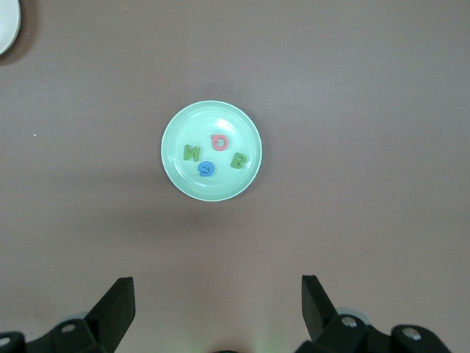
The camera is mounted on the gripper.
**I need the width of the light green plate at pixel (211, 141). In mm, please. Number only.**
198

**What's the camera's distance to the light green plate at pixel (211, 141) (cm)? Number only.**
58

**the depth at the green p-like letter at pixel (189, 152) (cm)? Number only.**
58

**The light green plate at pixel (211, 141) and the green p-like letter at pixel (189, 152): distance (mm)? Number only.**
49

